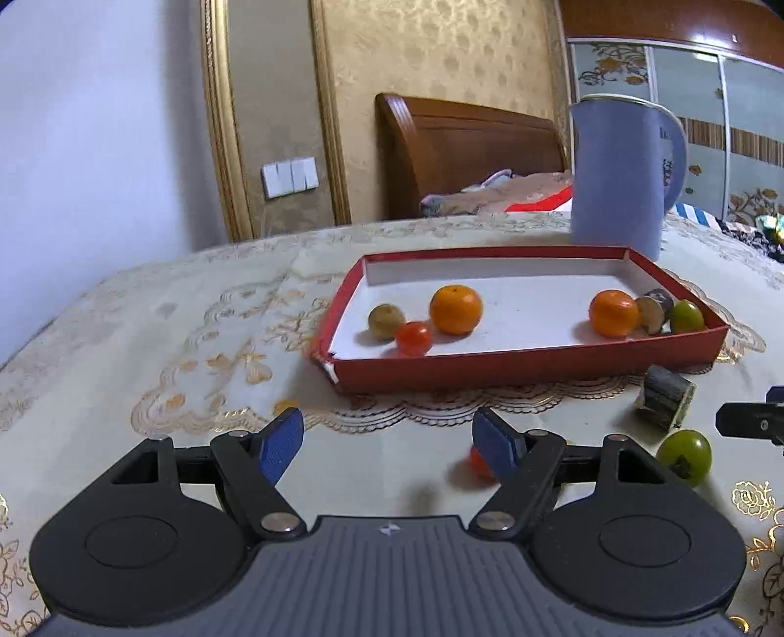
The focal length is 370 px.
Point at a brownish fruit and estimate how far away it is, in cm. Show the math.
Pixel: (386, 321)
Opposite edges: (375, 336), (395, 305)
Size in pixels = sqrt((395 - 375)^2 + (336 - 305)^2) = 37 px
Physical size ≈ 2.9 cm
Distance from the camera = focal length * physical size / size in pixels = 370 * 2.9 / 37 = 29.0 cm
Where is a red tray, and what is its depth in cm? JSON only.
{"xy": [529, 365], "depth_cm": 21.4}
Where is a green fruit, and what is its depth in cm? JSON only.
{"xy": [685, 454], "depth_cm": 12.4}
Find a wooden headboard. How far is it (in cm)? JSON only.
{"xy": [466, 147], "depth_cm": 140.6}
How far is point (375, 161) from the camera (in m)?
1.197
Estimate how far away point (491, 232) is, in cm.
55.2
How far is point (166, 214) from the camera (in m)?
0.792
